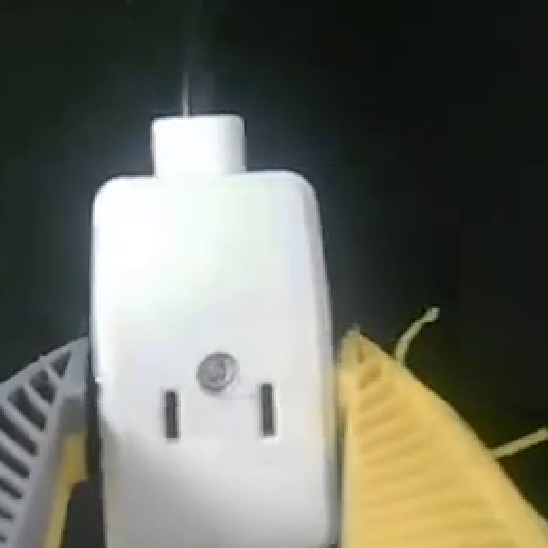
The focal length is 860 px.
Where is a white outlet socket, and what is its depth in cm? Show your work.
Location: (214, 257)
Opposite edges: (94, 349), (330, 333)
Size in pixels = √((330 - 94)² + (349 - 333)²) = 237 px
Real size ≈ 3.2 cm
Distance = focal length · real size / size in pixels = 860 · 3.2 / 237 = 11.6 cm
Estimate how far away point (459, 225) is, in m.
0.156
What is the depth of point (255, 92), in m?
0.163
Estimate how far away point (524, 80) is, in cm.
16.0
